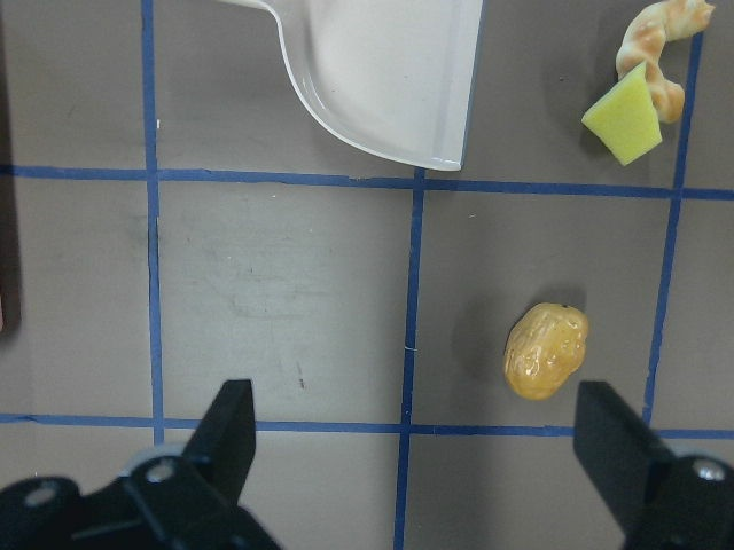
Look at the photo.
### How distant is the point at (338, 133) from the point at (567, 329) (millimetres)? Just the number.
260

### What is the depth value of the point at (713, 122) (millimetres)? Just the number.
498

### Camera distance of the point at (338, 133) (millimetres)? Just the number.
454

